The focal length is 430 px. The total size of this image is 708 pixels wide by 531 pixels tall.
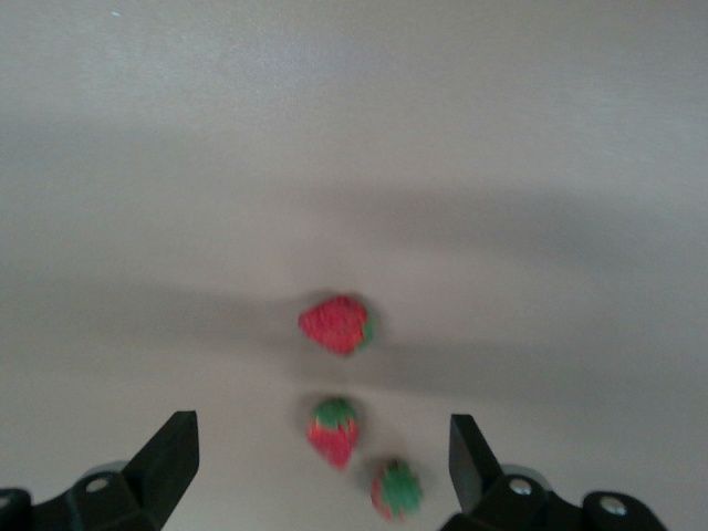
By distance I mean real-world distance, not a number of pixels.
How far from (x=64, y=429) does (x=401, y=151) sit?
0.273 m

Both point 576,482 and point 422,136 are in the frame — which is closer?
point 422,136

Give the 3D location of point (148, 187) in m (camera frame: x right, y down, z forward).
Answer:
(-0.111, -0.042, 0.227)

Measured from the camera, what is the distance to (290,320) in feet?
0.810

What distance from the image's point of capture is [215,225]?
23.2cm

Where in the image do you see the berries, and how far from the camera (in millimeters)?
(334, 428), 241 millimeters

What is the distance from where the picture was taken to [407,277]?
23.7 centimetres

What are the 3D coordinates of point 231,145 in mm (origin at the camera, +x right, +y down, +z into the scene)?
(-64, -63, 219)

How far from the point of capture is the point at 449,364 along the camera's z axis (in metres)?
0.252

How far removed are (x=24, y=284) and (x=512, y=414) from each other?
29.9 cm

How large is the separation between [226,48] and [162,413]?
216 mm

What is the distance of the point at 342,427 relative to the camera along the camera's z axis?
24.2 cm

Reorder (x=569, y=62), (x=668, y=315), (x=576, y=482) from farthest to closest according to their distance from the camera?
(x=576, y=482) → (x=668, y=315) → (x=569, y=62)

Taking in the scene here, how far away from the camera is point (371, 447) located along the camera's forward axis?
0.889 feet

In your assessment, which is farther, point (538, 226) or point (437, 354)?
point (437, 354)

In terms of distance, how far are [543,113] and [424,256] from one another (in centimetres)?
9.3

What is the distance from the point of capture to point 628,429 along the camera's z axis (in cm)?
26.2

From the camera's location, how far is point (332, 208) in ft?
0.746
